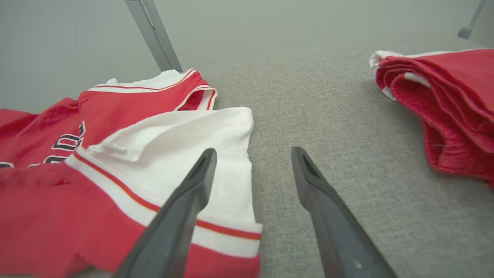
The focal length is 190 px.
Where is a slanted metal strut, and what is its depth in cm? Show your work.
Position in the image: (154, 35)
Endpoints: (144, 40), (165, 30)
Size in the image = sqrt((165 - 144)**2 + (40 - 30)**2) = 23 px
True size ~ 7.3 cm
Depth = focal length * true size / size in the image = 190 * 7.3 / 23 = 60.3 cm
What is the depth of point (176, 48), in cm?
59.7
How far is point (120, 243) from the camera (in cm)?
11.1
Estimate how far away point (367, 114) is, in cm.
17.2
